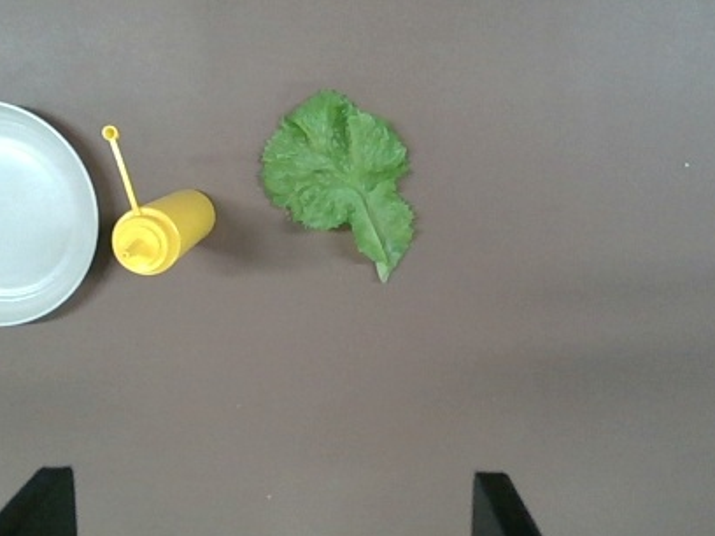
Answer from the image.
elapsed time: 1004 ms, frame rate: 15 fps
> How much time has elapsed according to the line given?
The elapsed time is 1004 ms.
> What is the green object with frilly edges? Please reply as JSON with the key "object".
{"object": "lettuce leaf"}
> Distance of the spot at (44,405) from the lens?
0.630 m
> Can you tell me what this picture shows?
A plain brownish-grey surface holds a pale round plate at the left edge, a yellow squeeze bottle and a green lettuce leaf, with two dark gripper tips at the bottom.
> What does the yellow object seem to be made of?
Yellow plastic
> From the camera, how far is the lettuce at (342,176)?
0.577 m
